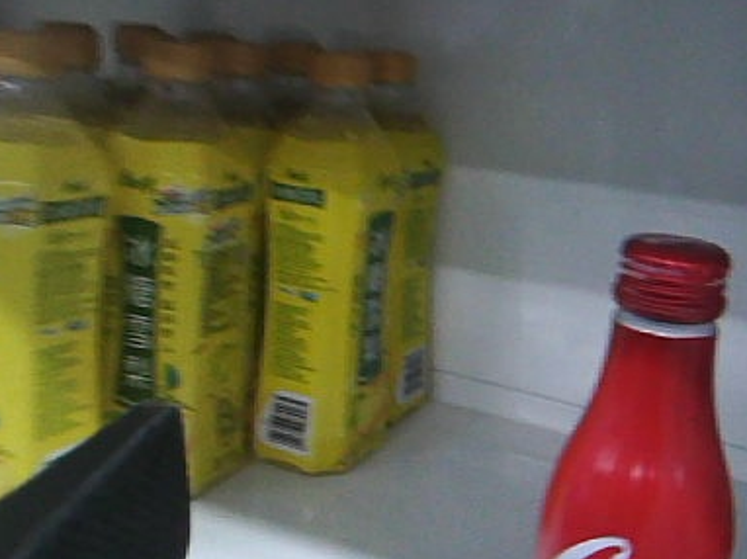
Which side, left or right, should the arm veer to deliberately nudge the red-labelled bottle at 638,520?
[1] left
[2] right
2
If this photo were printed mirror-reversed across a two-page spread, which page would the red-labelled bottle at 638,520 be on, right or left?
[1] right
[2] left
2
